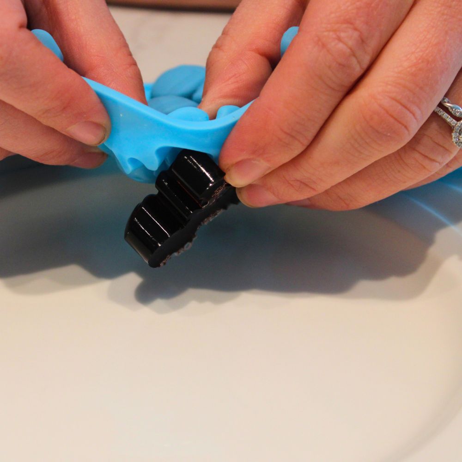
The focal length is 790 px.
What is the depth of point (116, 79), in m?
0.224
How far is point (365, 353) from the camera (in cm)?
21.1
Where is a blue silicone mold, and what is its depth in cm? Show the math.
Location: (161, 118)
Edges: (112, 121), (246, 108)
Span in pixels = √((246 - 112)² + (121 - 108)²) = 135 px
Physical span ≈ 3.5 cm
Depth = focal length × physical span / span in pixels = 790 × 3.5 / 135 = 20.5 cm
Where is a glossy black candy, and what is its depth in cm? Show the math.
Location: (178, 207)
Edges: (138, 252), (216, 165)
Span in pixels = √((216 - 138)² + (252 - 165)²) = 117 px
Physical span ≈ 3.2 cm
Depth = focal length × physical span / span in pixels = 790 × 3.2 / 117 = 21.6 cm
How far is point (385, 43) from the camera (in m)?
0.202
